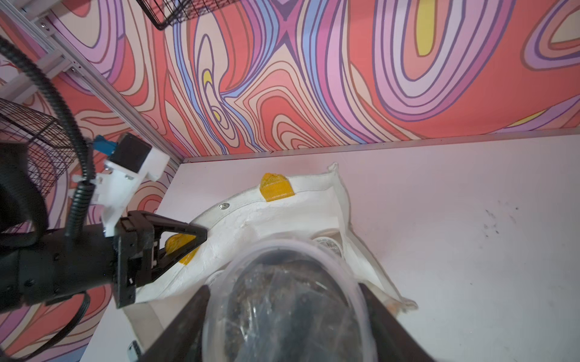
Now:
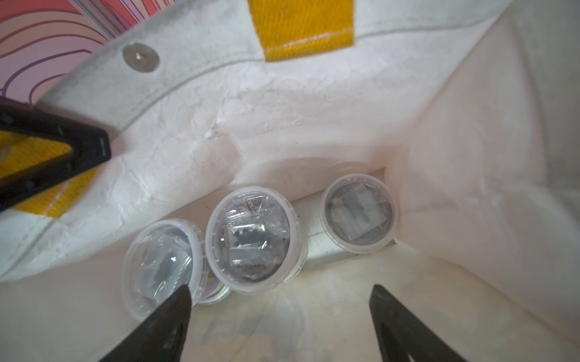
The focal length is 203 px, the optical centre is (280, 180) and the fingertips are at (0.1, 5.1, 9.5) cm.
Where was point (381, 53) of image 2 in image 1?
[305, 195]
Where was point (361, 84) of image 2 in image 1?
[302, 203]
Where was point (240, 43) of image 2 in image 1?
[257, 197]
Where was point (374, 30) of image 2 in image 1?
[300, 191]
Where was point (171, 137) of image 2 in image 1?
[227, 229]
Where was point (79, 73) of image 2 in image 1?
[204, 213]
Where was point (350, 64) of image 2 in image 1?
[296, 199]
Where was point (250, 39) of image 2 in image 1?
[260, 196]
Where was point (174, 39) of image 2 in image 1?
[235, 199]
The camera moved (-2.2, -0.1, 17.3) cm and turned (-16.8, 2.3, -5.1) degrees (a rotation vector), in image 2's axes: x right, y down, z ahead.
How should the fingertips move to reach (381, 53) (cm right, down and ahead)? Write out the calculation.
In image 1: (305, 195)
Lens distortion: small, but non-square pixels can throw off triangulation
Depth ≈ 9.5 cm
Right of the camera ≈ 4.7 cm
Down from the camera ≈ -5.6 cm
Offset = (right, down, depth) - fingertips = (4.7, -5.6, 9.5) - (0.1, 5.1, 9.5) = (4.6, -10.7, 0.0) cm
Between the fingers? no
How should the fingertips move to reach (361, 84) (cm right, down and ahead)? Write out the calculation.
In image 1: (302, 203)
Lens distortion: small
Corrected for the turn = (302, 203) rotated by (16.8, -2.3, 5.1) degrees = (294, 145)
Shift in x = 294 - 361 = -67 px
Pixels from centre = 294 - 280 = 14 px
Depth = (focal length * move right - pixels from centre * move ahead) / shift = (203 * (-2.2) - 14 * 17.3) / (-67) = (-446.6 - 242.2) / (-67) = -688.8 / (-67) = 10.3 cm
Right of the camera ≈ 4.1 cm
Down from the camera ≈ -4.6 cm
Offset = (right, down, depth) - fingertips = (4.1, -4.6, 10.3) - (0.1, 5.1, 9.5) = (4.0, -9.7, 0.8) cm
Between the fingers? no
